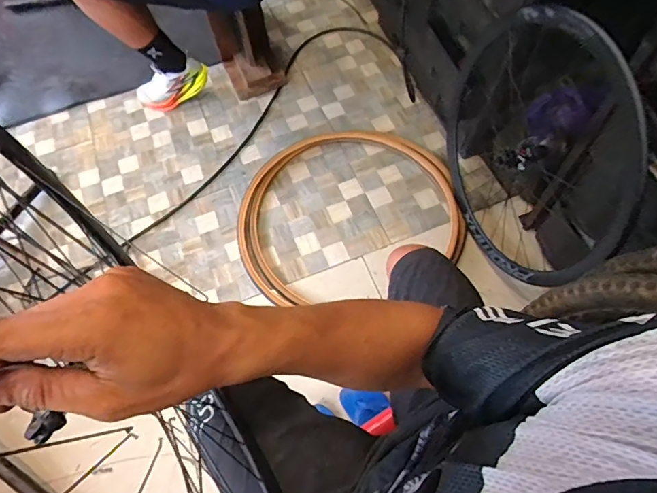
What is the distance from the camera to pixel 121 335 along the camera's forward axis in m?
0.227

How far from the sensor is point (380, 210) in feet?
4.463

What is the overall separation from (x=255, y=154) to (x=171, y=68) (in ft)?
1.320

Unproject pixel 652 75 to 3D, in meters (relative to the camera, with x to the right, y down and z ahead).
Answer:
(0.561, -0.295, 0.777)

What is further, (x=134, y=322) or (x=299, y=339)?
(x=299, y=339)

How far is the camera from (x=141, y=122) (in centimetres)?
159.5

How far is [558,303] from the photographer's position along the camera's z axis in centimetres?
80.8

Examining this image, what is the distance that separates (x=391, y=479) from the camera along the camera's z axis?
54.0 cm

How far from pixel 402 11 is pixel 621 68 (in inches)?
33.83

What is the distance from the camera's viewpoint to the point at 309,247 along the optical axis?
52.14 inches

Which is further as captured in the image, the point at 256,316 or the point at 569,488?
the point at 256,316

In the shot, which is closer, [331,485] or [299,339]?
[299,339]

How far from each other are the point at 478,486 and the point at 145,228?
4.384ft

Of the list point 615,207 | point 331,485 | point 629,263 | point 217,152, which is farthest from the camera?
point 217,152

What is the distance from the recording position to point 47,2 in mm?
1841

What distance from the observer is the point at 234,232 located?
1.372 m

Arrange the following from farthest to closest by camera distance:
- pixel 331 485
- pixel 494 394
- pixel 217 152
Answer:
pixel 217 152 > pixel 331 485 > pixel 494 394

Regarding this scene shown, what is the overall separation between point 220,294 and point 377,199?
1.795 ft

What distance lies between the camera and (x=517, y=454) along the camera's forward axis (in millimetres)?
262

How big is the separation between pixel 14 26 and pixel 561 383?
7.499 ft

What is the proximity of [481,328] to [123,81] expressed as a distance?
1.729m

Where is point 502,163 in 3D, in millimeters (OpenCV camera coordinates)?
(407, -194, 1047)

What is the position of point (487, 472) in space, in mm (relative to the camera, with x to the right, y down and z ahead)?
(95, 134, 266)
